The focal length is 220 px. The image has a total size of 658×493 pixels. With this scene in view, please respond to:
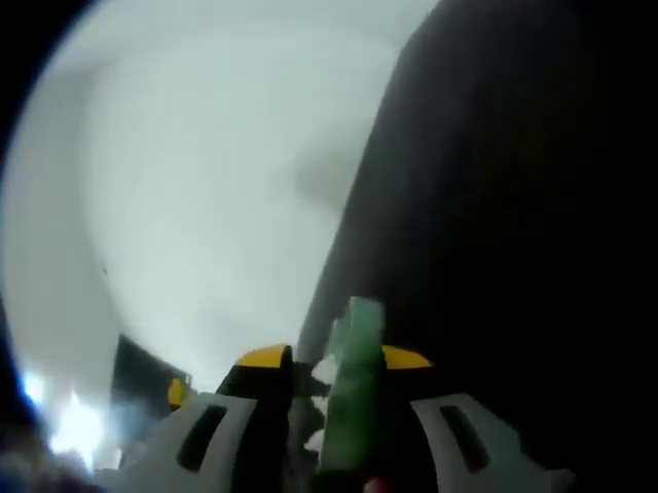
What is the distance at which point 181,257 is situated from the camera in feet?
2.727

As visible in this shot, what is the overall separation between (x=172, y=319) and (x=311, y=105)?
1.447m

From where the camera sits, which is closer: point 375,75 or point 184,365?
point 375,75

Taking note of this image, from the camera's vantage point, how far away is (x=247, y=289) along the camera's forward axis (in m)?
0.913

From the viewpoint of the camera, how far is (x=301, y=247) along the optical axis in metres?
0.793

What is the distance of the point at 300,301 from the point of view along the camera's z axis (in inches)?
37.08

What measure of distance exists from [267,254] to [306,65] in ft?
2.233

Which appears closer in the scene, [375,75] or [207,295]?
[375,75]

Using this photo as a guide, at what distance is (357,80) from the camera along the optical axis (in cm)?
49.2

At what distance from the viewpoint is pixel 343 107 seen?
0.541 meters

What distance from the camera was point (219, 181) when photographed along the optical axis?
661 millimetres

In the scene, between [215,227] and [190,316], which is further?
[190,316]

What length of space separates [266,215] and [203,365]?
1.552m

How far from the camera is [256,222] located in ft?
2.436

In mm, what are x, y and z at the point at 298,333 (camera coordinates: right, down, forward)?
(-167, 446, 1069)

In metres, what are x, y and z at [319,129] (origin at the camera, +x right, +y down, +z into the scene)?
(-0.034, -0.353, 0.580)

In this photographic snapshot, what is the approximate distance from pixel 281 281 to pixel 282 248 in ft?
0.552
